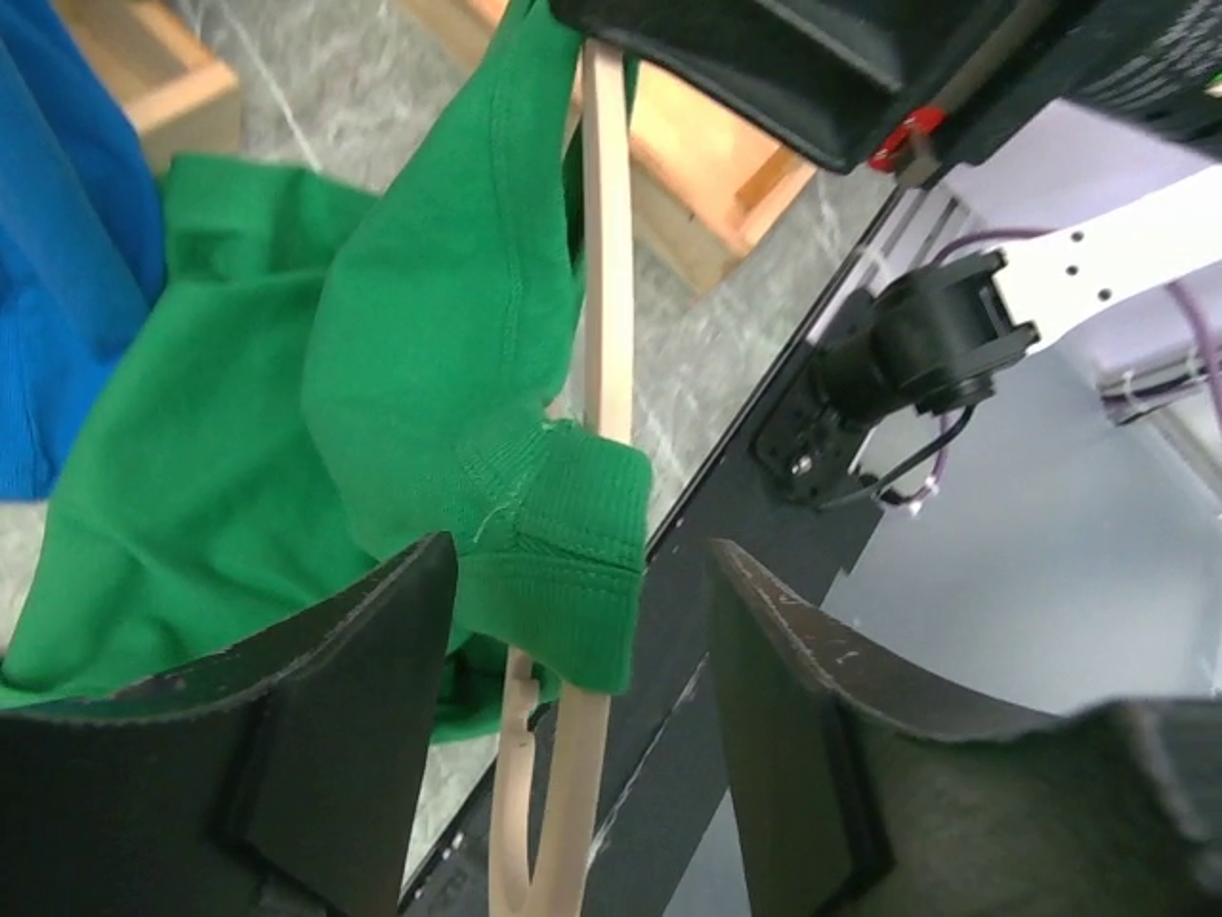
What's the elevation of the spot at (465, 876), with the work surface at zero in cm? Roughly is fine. 0 cm
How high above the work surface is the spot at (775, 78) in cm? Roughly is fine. 29 cm
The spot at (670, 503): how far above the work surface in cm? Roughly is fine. 0 cm
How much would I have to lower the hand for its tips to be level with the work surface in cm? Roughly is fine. 26 cm
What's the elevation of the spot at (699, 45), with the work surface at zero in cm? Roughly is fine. 29 cm
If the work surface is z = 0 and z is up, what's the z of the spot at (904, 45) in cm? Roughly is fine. 32 cm
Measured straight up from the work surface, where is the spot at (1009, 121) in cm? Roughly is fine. 32 cm
